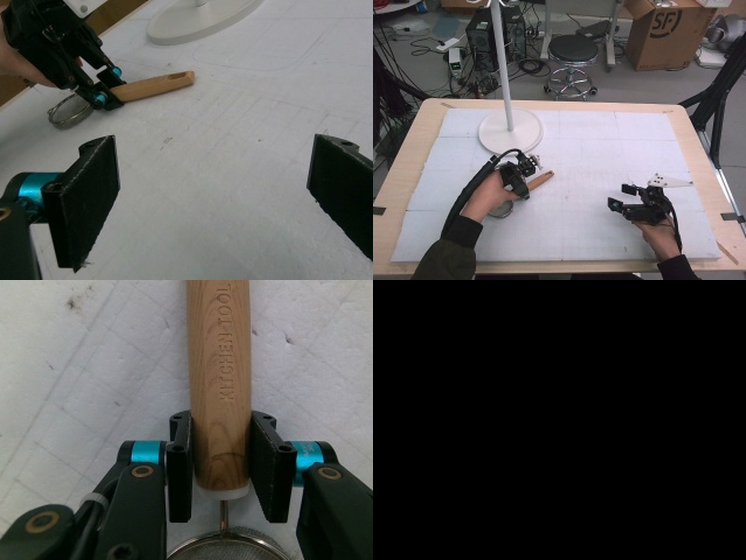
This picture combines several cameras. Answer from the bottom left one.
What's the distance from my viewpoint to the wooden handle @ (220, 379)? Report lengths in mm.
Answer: approximately 79 mm
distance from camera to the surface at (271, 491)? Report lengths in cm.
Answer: approximately 7.0 cm
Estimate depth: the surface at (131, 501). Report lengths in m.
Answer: approximately 0.056 m
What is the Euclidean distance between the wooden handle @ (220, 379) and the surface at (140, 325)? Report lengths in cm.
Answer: approximately 4.7 cm
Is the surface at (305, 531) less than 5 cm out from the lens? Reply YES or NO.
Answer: NO
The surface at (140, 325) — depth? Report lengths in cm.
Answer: approximately 10.4 cm
